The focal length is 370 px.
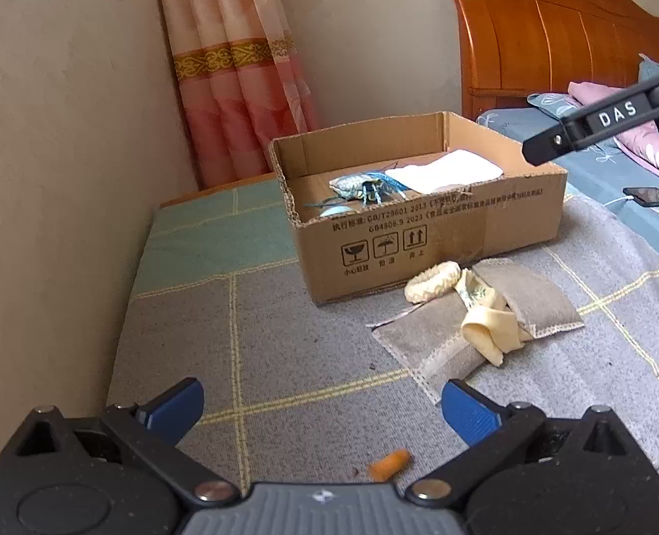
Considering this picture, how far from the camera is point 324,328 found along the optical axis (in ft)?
0.907

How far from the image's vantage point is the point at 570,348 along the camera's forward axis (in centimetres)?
22.4

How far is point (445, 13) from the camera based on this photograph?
3.583 ft

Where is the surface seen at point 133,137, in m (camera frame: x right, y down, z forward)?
(-0.282, -0.194, 0.460)

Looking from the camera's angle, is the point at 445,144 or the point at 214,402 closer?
the point at 214,402

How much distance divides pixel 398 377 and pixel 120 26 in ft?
2.005

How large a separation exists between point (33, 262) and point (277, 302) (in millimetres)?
203

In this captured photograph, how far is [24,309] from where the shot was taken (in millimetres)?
187

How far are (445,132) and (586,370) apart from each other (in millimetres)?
385

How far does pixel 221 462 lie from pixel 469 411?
0.158m

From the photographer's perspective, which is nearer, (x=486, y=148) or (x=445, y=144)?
(x=486, y=148)

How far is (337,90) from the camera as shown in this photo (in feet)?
3.946

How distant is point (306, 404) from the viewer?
0.225m

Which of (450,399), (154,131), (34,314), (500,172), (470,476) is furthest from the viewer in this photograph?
(154,131)

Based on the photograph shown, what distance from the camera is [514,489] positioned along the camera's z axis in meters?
0.053

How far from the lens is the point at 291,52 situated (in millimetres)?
857

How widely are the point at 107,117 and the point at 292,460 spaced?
1.414 feet

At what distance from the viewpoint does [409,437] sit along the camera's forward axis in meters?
0.197

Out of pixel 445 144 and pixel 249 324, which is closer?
pixel 249 324

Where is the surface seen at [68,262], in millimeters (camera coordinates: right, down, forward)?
(-220, -9, 256)

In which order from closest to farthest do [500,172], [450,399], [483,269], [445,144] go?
[450,399], [483,269], [500,172], [445,144]

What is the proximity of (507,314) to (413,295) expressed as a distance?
0.079m

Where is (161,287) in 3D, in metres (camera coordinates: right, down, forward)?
(-0.168, 0.018, 0.344)
